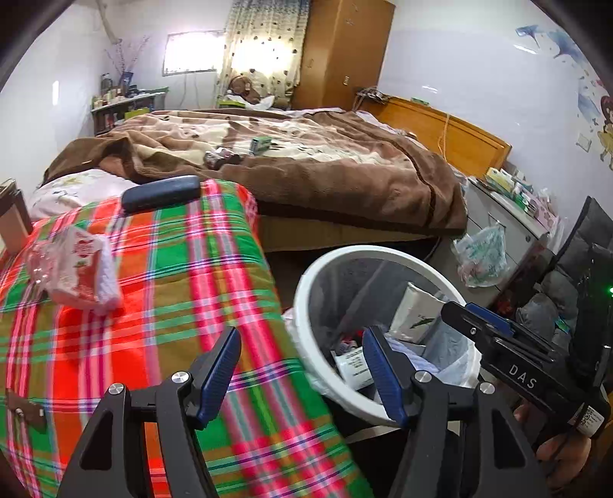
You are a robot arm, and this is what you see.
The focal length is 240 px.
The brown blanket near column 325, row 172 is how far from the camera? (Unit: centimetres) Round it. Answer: about 64 centimetres
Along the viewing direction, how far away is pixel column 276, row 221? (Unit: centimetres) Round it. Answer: about 63 centimetres
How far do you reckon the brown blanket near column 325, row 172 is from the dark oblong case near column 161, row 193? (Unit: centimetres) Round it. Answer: about 46 centimetres
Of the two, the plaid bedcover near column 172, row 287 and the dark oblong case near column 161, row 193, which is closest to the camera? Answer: the plaid bedcover
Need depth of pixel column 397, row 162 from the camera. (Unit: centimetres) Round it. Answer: about 88 centimetres
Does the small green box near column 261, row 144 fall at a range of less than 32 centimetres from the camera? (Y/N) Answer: N
